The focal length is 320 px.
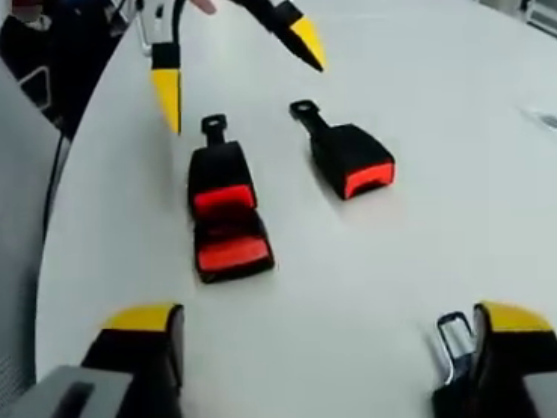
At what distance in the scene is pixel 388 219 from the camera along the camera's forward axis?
235mm

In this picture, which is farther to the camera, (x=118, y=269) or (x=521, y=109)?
(x=521, y=109)

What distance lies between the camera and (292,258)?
0.221 metres

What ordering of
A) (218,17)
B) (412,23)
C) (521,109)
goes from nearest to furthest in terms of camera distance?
(521,109)
(412,23)
(218,17)

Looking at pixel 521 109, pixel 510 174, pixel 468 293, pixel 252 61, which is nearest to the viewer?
pixel 468 293

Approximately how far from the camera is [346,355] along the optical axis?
172 mm

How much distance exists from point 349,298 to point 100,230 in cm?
21.2

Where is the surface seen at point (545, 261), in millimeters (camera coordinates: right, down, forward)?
(207, 51, 184)

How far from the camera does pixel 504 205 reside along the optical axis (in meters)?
0.226

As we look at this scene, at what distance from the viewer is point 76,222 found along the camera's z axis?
10.15 inches

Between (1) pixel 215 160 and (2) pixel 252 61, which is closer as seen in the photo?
(1) pixel 215 160

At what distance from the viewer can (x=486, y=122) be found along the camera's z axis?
12.11 inches

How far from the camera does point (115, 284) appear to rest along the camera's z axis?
0.703 ft

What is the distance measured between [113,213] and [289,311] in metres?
0.179

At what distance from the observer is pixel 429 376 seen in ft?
0.503

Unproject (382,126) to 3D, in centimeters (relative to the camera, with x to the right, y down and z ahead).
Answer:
(11.0, -8.7, 31.6)

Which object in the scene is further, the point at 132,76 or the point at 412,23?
the point at 412,23

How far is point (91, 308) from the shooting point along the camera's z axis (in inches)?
7.90

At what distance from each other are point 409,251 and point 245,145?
18.5 centimetres

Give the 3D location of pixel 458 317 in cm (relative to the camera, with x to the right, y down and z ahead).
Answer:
(11.1, 7.3, 17.1)

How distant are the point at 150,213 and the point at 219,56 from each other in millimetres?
342

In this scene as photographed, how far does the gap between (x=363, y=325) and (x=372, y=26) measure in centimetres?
59.8

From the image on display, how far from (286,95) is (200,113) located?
0.352ft
